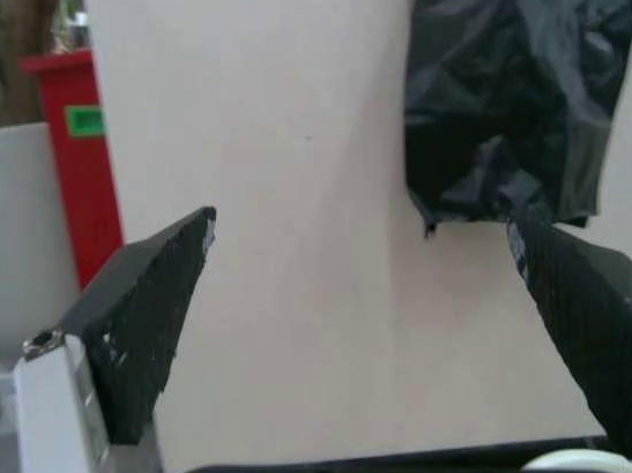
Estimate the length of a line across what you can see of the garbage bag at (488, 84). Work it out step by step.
Actual size ~ 26.1 cm
Edges: (406, 84), (621, 84)
Apparent size = 621 - 406 = 215 px
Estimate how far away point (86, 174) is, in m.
0.661
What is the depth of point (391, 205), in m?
0.559
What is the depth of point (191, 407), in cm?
62.6
